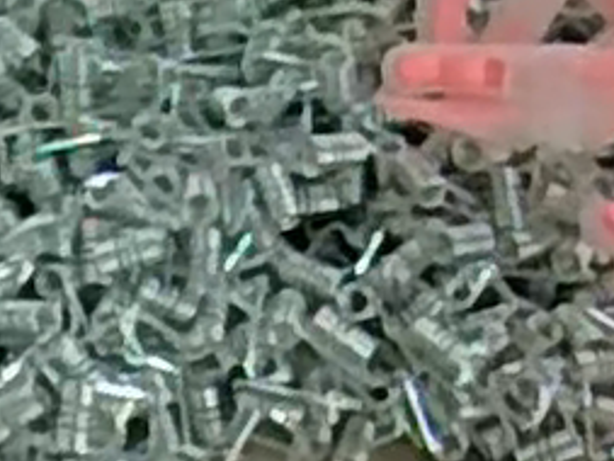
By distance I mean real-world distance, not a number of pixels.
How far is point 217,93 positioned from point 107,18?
0.115ft

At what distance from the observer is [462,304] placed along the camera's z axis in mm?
364

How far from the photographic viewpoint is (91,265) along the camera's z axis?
36.6 centimetres

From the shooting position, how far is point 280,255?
372mm

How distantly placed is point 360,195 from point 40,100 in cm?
7.4

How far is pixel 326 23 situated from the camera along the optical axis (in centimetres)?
39.5

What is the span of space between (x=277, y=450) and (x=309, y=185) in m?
0.06

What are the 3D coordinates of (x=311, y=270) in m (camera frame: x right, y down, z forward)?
(0.001, 0.008, 0.373)

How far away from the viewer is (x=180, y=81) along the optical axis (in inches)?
15.24

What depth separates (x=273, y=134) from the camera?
381 mm

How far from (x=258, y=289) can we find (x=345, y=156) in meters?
0.04

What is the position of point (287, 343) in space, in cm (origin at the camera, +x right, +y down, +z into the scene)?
(-0.4, 2.3, 36.4)

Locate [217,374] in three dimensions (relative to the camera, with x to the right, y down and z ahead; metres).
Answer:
(-0.019, 0.031, 0.374)

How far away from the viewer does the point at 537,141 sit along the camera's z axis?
0.38m

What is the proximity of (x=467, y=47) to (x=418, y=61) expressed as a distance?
1.1 cm

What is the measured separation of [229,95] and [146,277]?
1.83 inches

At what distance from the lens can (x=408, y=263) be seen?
1.219 ft

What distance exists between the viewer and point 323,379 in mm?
367
